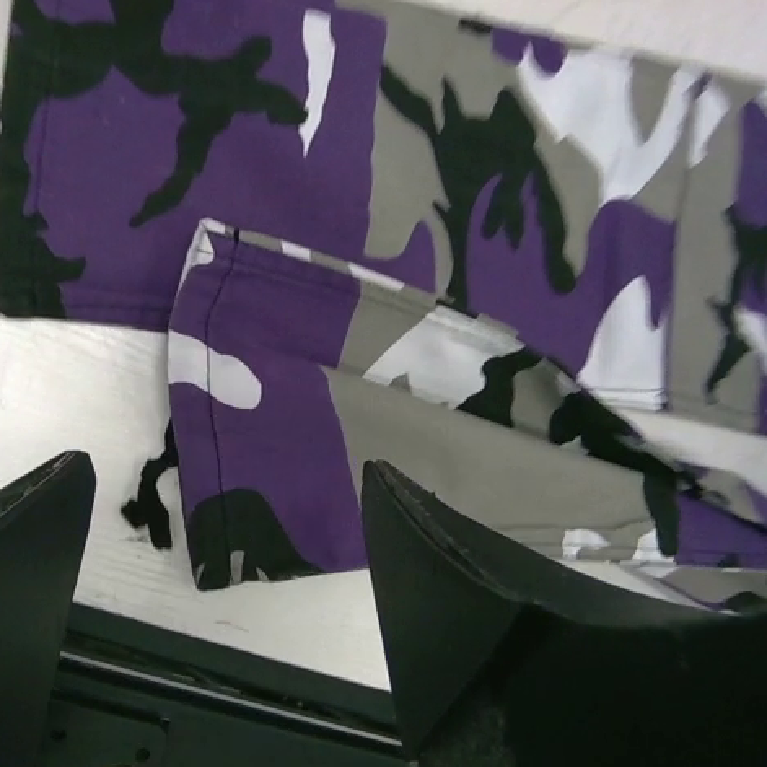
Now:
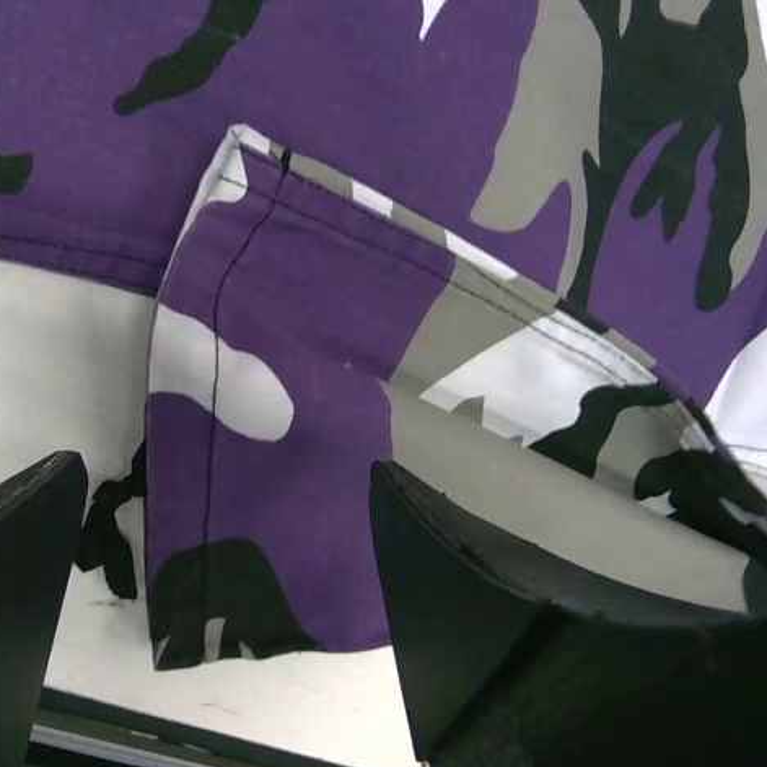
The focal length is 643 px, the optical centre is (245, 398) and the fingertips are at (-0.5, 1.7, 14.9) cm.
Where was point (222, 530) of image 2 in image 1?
[232, 482]
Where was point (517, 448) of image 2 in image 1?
[446, 410]
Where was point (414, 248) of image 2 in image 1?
[330, 278]
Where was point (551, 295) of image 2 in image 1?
[431, 296]
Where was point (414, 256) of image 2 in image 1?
[332, 283]
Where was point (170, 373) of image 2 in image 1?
[178, 371]
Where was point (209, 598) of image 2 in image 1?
[229, 534]
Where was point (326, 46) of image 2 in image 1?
[250, 169]
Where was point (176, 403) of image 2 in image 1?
[184, 388]
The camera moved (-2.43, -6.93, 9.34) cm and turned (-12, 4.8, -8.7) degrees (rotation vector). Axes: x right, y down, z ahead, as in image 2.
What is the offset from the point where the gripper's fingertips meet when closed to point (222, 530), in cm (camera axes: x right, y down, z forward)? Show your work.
In image 1: (232, 482)
Lens distortion: small
Without the rotation = (232, 482) rotated by (12, -4.8, 8.7) degrees = (176, 340)
Disparity in y = 340 - 530 = -190 px
Pixels from centre = 340 - 398 = -58 px
Depth = (focal length × move down - pixels from centre × move ahead) / disparity = (643 × (-6.93) - (-58) × 9.34) / (-190) = (-4455.99 - (-541.72)) / (-190) = -3914.27 / (-190) = 20.6 cm
Right of the camera = (x - centre x) × depth / focal length = (222 - 245) × 20.6 / 643 = -0.7 cm
Down from the camera = (y - centre y) × depth / focal length = (530 - 398) × 20.6 / 643 = 4.2 cm
From the fingertips = (right, down, depth) - fingertips = (-0.7, 4.2, 20.6) - (-0.5, 1.7, 14.9) = (-0.2, 2.5, 5.7) cm
If I closed now, would that point be between the fingertips? no
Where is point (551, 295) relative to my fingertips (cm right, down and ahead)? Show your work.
In image 1: (431, 296)
Lens distortion: small
Without the rotation = (431, 296) rotated by (12, -4.8, 8.7) degrees = (406, 182)
Disparity in x = 406 - 551 = -145 px
Pixels from centre = 406 - 245 = 161 px
Depth = (focal length × move right - pixels from centre × move ahead) / disparity = (643 × (-2.43) - 161 × 9.34) / (-145) = (-1562.49 - 1503.74) / (-145) = -3066.23 / (-145) = 21.1 cm
Right of the camera = (x - centre x) × depth / focal length = (551 - 245) × 21.1 / 643 = 10.0 cm
Down from the camera = (y - centre y) × depth / focal length = (295 - 398) × 21.1 / 643 = -3.4 cm
From the fingertips = (right, down, depth) - fingertips = (10.0, -3.4, 21.1) - (-0.5, 1.7, 14.9) = (10.5, -5.1, 6.2) cm
If I closed now, would that point be between the fingertips? no
